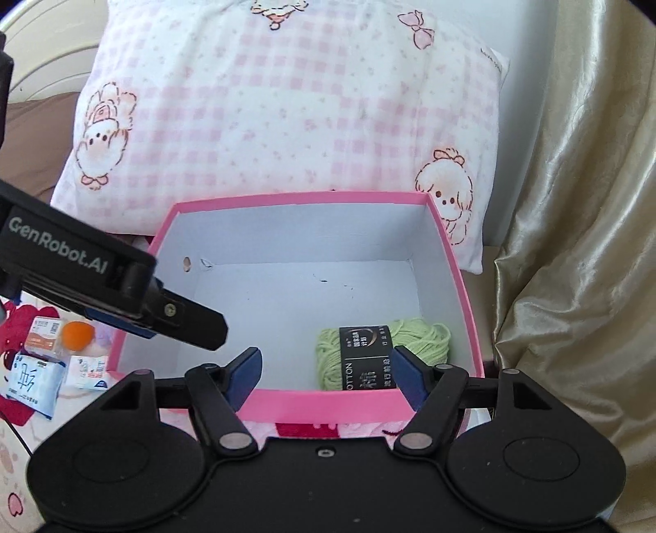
- depth of the point at (170, 92): 11.4 in
- measured depth of the point at (426, 434): 2.3 in
- the point at (275, 272) depth (from camera): 15.1 in
- farther target (the point at (249, 198), the point at (504, 273)): the point at (504, 273)
